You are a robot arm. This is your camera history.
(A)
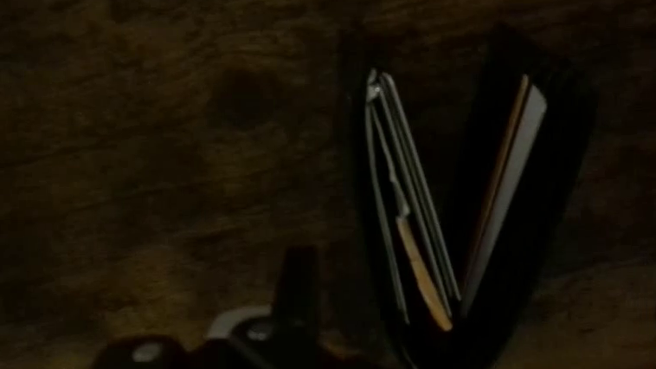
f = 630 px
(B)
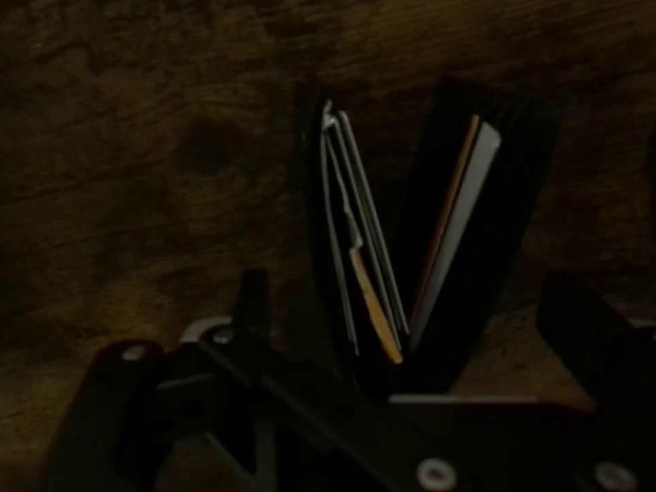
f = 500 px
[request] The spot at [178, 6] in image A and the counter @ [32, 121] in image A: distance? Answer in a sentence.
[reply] That's roughly 3.4 in.
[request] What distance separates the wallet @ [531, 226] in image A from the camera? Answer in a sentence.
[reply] Its depth is about 7.4 in.
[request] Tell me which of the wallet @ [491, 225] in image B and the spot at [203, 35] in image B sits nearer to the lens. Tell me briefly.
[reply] the wallet @ [491, 225] in image B
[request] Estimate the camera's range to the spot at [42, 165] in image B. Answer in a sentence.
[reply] That's 9.4 in.
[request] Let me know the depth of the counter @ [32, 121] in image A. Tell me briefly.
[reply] About 11.5 in.
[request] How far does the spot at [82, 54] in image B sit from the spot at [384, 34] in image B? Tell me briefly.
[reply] Looks like 5.2 in.
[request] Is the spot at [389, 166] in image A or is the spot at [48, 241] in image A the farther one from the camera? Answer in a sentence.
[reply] The spot at [48, 241] in image A is further.
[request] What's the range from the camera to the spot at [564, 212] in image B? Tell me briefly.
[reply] Roughly 9.2 in from the viewpoint.
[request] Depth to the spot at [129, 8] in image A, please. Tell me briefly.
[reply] 10.5 in, roughly.
